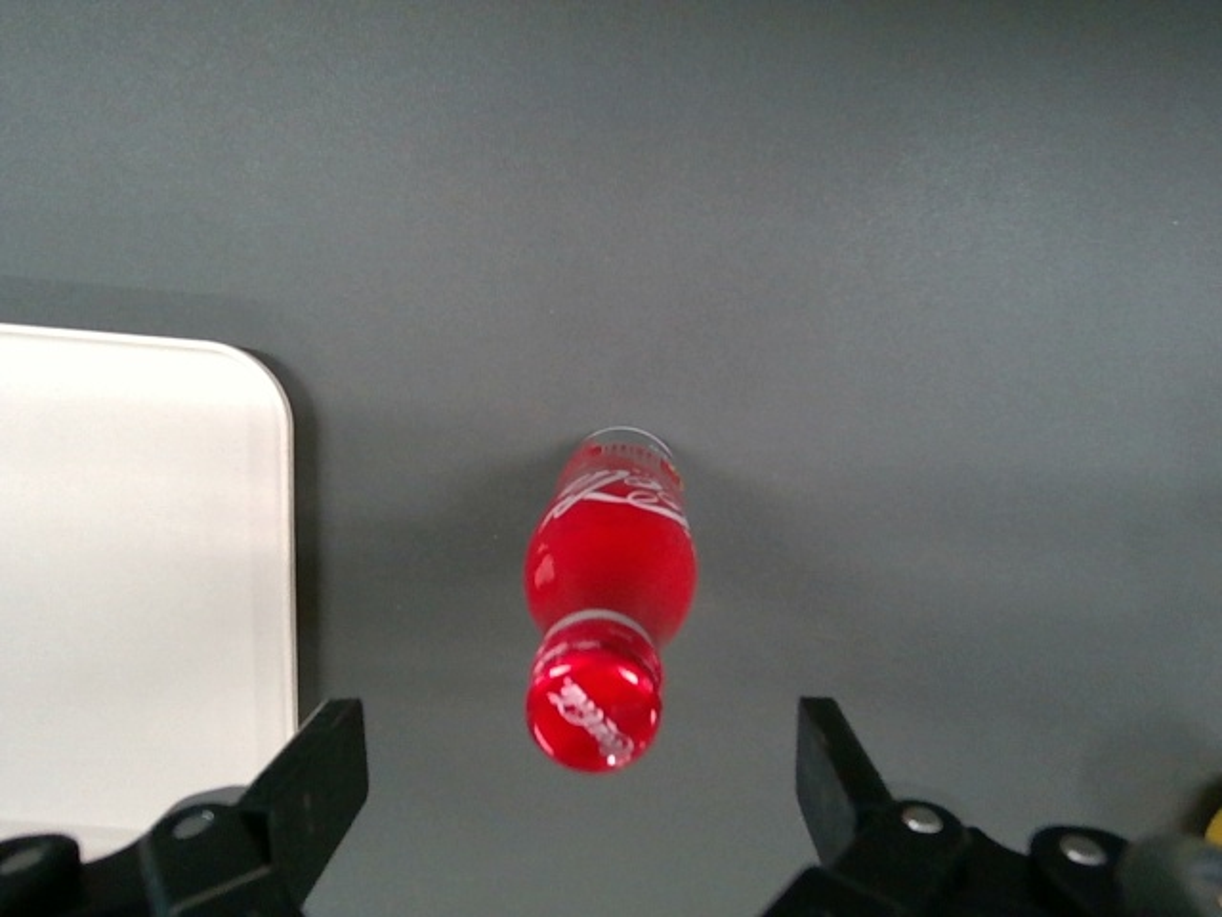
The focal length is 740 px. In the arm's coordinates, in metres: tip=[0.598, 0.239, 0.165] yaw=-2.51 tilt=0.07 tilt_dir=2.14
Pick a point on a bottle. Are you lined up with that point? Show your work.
Bottle: pixel (608, 608)
Going straight down, the gripper lands at: (573, 712)
Offset right in the image ≈ 0.007 m
Offset up in the image ≈ 0.013 m
Image right, in the arm's axes = (cos(yaw), sin(yaw)) = (cos(-2.51), sin(-2.51)) = (-0.807, -0.590)
Image up, in the arm's axes = (-sin(yaw), cos(yaw)) = (0.590, -0.807)
Move = offset right × image right + offset up × image up = 0.007 × (-0.807, -0.590) + 0.013 × (0.590, -0.807) = (0.002, -0.015) m
Goal = tip + move = (0.598, 0.239) + (0.002, -0.015) = (0.600, 0.224) m
Distance to move = √(0.002² + (-0.015)²) = 0.015 m
Lined up (within 0.02 m)? 0.015 < 0.02, so yes
